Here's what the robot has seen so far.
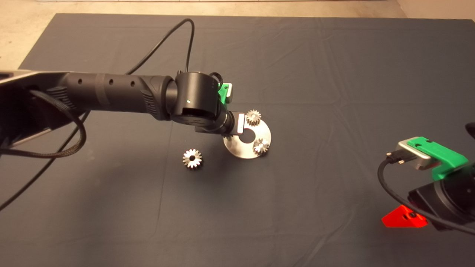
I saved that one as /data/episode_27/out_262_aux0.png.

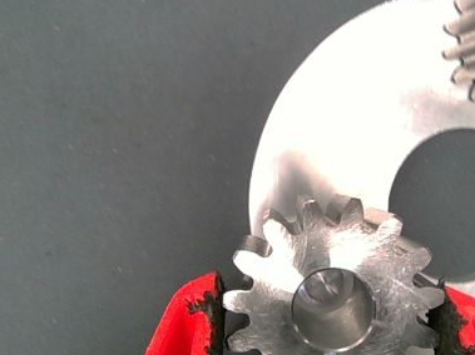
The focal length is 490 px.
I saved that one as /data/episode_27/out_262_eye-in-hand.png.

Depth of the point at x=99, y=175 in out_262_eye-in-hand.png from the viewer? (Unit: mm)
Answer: 155 millimetres
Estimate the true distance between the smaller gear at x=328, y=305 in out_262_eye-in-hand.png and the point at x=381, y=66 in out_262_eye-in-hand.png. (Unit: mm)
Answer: 86 millimetres
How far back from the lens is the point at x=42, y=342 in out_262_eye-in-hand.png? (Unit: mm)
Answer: 158 millimetres
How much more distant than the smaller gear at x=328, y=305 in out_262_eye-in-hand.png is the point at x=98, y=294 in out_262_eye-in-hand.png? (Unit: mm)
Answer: 64 millimetres
